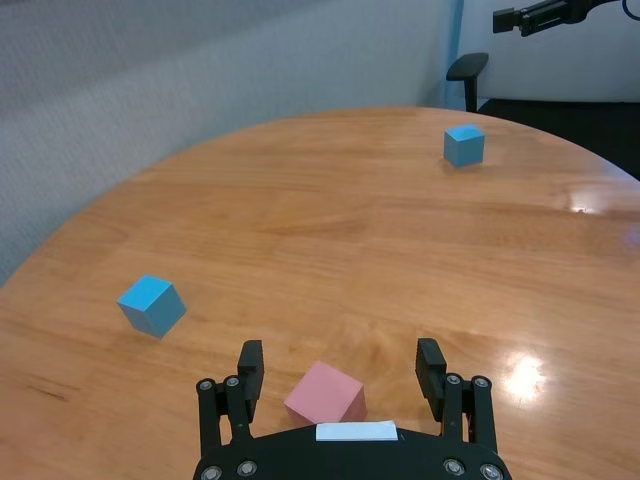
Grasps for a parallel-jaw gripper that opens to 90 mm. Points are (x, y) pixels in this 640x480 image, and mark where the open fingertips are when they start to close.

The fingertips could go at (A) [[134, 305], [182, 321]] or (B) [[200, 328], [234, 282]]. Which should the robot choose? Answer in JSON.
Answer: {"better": "A", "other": "misses"}

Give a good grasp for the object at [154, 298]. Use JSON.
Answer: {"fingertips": [[120, 332], [190, 295]]}

